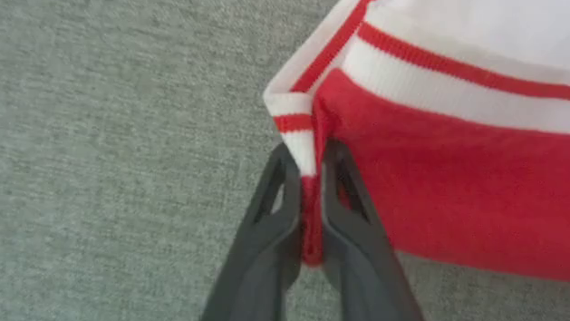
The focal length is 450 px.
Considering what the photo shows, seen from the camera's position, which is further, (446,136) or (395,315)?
(446,136)

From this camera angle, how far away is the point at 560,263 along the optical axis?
0.369 ft

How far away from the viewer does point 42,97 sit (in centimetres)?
11.4

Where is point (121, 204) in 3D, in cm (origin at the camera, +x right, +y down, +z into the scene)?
(-4.0, 1.0, 11.7)

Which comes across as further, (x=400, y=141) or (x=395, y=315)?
(x=400, y=141)

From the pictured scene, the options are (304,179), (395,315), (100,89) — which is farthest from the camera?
(100,89)

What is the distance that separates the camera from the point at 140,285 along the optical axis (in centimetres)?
11.9

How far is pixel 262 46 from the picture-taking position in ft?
0.37

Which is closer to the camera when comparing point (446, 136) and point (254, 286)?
point (254, 286)

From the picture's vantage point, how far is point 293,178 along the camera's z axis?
3.58 inches

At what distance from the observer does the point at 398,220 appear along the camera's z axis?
4.41 inches

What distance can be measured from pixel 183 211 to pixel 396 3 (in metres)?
0.07

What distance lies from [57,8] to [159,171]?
0.158 ft

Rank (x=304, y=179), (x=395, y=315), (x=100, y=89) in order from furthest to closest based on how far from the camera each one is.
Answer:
(x=100, y=89) → (x=304, y=179) → (x=395, y=315)

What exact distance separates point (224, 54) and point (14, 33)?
2.04 inches

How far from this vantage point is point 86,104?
0.374 feet

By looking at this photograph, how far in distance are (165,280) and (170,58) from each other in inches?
2.17

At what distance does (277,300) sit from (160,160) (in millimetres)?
59

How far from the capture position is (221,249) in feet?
0.39

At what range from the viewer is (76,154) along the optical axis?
0.12 metres

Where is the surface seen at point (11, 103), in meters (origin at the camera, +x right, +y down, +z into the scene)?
(-0.067, -0.014, 0.114)

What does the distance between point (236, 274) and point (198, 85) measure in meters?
0.06

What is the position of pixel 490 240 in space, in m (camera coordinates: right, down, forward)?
(0.051, 0.020, 0.112)
